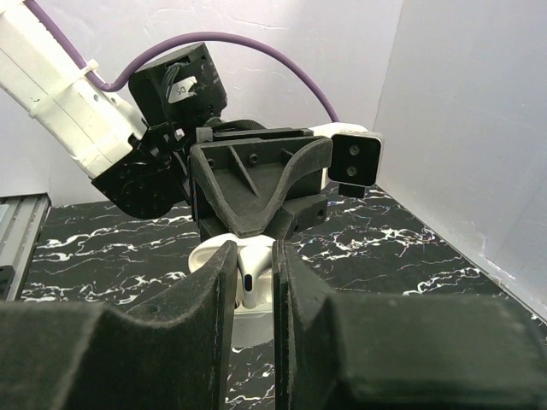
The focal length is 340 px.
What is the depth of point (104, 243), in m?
0.562
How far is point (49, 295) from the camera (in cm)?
46.3
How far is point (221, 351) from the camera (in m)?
0.078
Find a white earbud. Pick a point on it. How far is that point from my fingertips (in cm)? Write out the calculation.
Where the fingertips would meet: at (255, 246), depth ≈ 14.9 cm
White earbud: at (255, 256), depth ≈ 14.6 cm
Forward = object depth − fingertip depth = 14.6 − 14.9 = -0.3 cm
Right of the fingertips ≈ 0.0 cm
Down from the fingertips ≈ 0.4 cm
Total distance = √(forward² + right² + down²) = √((-0.3)² + 0.0² + 0.4²) = 0.5 cm
